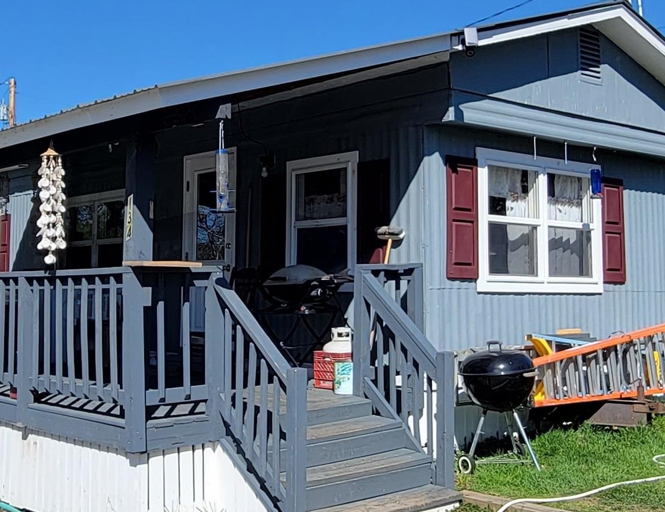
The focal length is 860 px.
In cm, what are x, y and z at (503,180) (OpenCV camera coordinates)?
(153, -67, 768)

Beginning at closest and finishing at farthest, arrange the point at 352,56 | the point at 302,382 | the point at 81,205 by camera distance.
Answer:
the point at 302,382 < the point at 352,56 < the point at 81,205

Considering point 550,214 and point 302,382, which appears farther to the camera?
point 550,214

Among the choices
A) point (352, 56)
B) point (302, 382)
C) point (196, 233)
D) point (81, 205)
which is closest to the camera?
point (302, 382)

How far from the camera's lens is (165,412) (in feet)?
17.9

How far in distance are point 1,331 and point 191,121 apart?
2.11 m

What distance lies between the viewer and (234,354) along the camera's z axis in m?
5.59

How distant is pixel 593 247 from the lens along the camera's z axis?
8407 mm

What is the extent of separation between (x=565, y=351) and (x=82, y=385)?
3.82m

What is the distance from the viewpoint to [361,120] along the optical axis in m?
7.29

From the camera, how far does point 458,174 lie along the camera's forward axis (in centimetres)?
710

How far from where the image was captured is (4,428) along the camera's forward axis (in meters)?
6.38

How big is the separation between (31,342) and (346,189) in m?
2.96

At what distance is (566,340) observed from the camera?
7558 mm

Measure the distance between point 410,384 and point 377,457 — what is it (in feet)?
2.01

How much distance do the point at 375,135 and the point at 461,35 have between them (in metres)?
1.24

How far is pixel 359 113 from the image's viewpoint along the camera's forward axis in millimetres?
7284

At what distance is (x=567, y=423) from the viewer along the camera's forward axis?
7.76 meters

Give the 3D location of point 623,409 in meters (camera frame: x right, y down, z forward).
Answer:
(2.58, 1.36, 7.60)

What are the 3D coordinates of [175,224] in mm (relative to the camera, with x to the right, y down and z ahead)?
(-1640, -323, 8880)

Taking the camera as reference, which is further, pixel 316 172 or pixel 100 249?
pixel 100 249

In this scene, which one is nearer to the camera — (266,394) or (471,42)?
(266,394)

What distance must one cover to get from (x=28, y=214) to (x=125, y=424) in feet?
21.1
